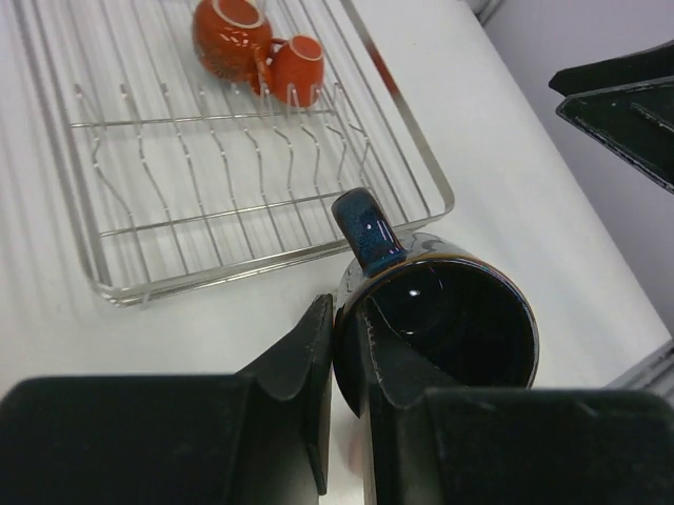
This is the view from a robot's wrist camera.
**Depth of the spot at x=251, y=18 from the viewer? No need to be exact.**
The camera depth at the spot at x=251, y=18 is 413 mm.

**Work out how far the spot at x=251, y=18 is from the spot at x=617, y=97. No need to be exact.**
The distance of the spot at x=251, y=18 from the spot at x=617, y=97 is about 344 mm.

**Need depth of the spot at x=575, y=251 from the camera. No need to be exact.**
Relative to the camera, the spot at x=575, y=251 sits at a depth of 616 mm.

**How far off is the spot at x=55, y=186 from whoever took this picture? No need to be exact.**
The spot at x=55, y=186 sits 353 mm from the camera.

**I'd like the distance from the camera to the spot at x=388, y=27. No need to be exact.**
From the viewpoint of this photo, the spot at x=388, y=27 is 654 mm away.

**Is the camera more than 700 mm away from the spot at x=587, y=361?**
nope

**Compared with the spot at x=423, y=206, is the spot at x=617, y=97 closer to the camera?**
yep

